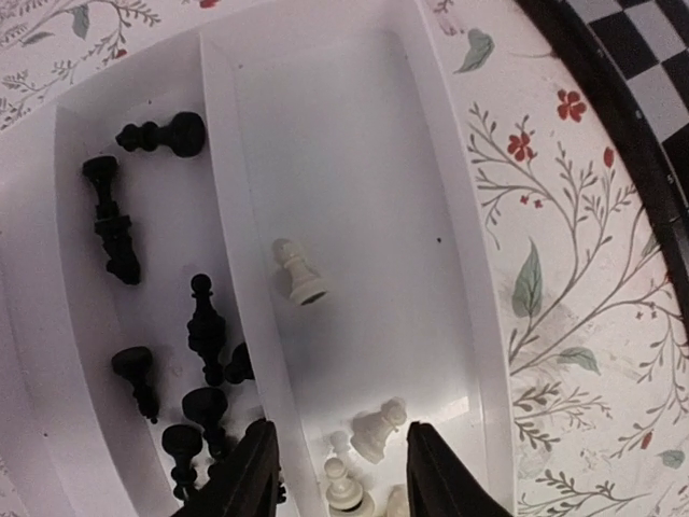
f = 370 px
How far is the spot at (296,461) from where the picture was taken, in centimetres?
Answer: Approximately 13 centimetres.
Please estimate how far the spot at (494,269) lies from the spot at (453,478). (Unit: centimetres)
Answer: Just about 9 centimetres.
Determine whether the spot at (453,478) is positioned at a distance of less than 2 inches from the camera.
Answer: No.
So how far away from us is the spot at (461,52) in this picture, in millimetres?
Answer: I'd estimate 140 millimetres.
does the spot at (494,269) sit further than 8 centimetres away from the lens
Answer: Yes.
